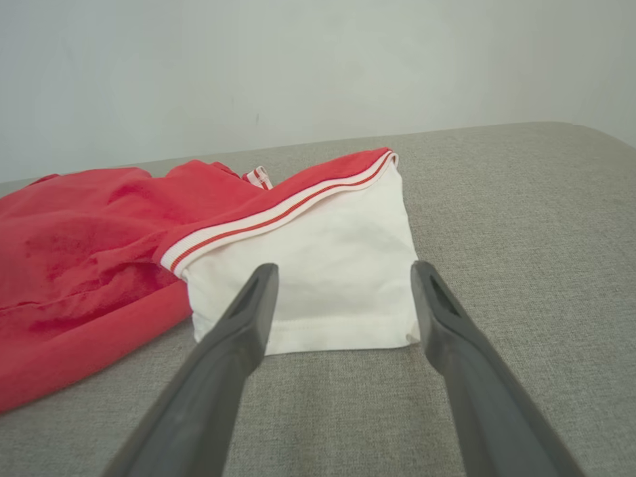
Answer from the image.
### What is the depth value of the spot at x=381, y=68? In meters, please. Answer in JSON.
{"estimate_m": 0.549}

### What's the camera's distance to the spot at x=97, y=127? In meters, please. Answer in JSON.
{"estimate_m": 0.640}

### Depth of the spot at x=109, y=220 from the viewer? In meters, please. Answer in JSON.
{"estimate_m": 0.231}

